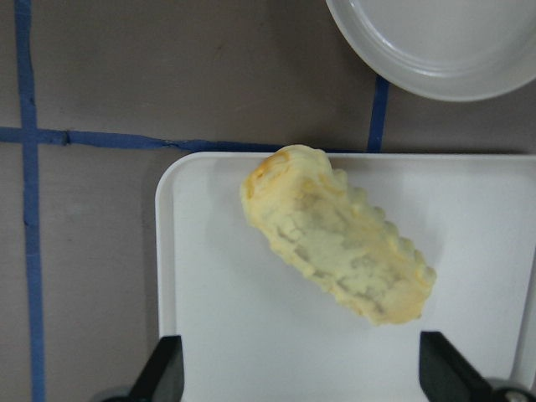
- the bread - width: 2.6 inches
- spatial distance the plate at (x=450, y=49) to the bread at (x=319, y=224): 6.0 inches
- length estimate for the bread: 6.0 inches
